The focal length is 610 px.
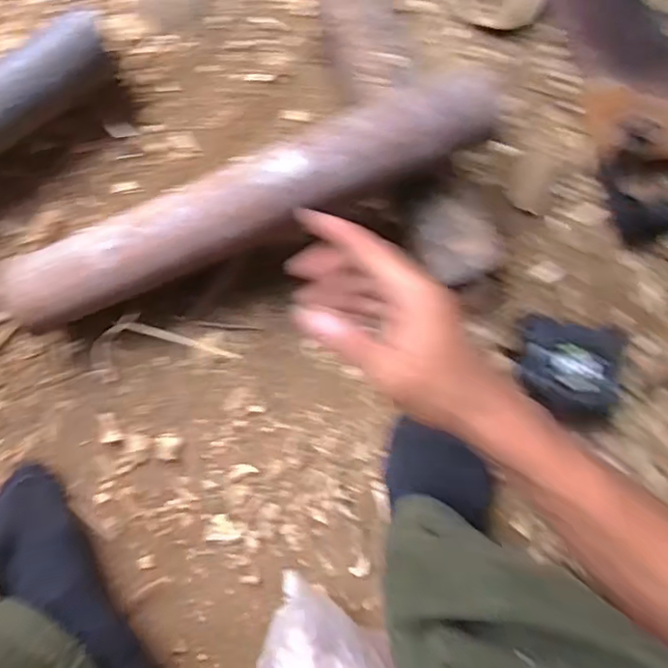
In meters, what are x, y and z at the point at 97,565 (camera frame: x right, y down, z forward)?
(-0.226, 0.211, 0.591)

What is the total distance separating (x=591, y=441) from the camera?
67.2cm

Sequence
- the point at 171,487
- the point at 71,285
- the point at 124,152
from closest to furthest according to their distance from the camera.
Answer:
the point at 71,285 → the point at 124,152 → the point at 171,487

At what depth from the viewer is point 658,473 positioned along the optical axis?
69.3 cm

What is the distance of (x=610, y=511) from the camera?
0.385m

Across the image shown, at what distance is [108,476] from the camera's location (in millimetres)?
585

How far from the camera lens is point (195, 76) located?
515 millimetres

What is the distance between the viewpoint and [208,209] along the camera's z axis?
1.534ft

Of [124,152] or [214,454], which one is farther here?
[214,454]

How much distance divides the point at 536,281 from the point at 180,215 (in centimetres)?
34.7

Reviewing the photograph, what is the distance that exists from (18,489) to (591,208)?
0.594 m

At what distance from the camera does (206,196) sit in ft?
1.515

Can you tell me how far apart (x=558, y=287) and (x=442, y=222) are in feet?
0.537

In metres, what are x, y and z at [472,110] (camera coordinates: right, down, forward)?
(0.098, -0.167, 0.456)

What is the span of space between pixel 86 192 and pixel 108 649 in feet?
1.269

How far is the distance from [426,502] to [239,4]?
1.509 ft

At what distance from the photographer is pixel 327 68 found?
20.51 inches

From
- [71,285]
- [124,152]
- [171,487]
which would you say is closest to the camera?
[71,285]

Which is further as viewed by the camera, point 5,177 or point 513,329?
point 513,329

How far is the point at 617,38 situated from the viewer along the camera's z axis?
1.960 feet

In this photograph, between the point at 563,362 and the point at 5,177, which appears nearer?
the point at 5,177

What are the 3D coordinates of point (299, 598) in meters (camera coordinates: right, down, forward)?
(-0.040, 0.218, 0.587)

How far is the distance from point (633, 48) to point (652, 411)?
0.344 m
